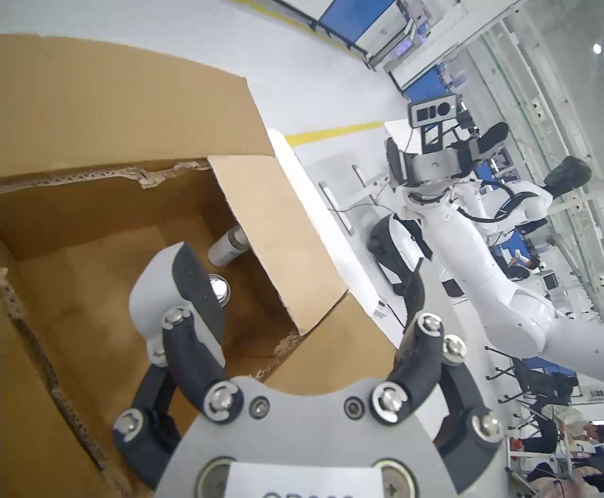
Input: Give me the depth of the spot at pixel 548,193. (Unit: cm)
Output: 130.7 cm
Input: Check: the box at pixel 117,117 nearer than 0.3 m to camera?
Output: Yes
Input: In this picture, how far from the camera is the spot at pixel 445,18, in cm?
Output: 420.8 cm
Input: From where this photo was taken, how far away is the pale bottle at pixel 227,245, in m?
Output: 0.338 m
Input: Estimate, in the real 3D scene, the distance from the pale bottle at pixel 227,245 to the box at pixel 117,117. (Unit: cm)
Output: 19.2 cm
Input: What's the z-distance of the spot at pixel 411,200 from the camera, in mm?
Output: 388 mm
